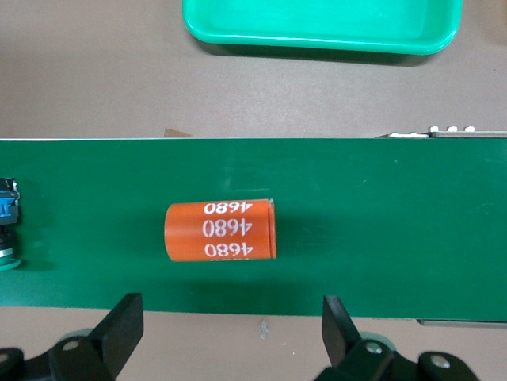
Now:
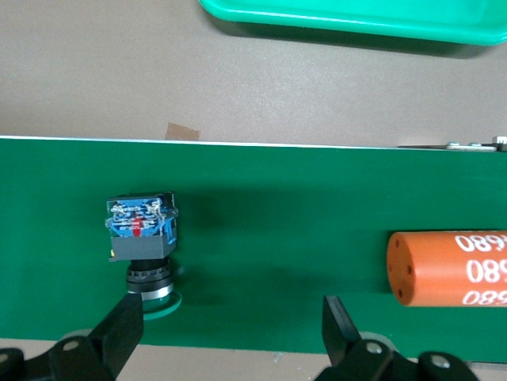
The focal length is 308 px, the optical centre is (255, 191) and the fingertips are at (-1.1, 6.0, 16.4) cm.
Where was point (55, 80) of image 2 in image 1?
[73, 97]
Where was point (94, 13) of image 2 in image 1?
[105, 41]
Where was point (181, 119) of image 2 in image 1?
[176, 125]
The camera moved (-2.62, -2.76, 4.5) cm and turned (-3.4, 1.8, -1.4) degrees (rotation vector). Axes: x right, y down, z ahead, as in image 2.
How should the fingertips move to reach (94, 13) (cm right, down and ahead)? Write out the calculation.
In image 1: (105, 41)
Lens distortion: small
Without the rotation = (105, 41) rotated by (3.4, -1.8, 1.4) degrees = (92, 11)
Disparity in x = 92 − 94 = -2 px, too small to triangulate
Depth by eye ≈ 25.8 cm
Right of the camera ≈ -13.7 cm
Down from the camera ≈ -15.2 cm
From the fingertips = (right, down, depth) − fingertips = (-13.7, -15.2, 25.8) − (-1.1, 6.0, 16.4) = (-12.6, -21.2, 9.4) cm
Between the fingers? no
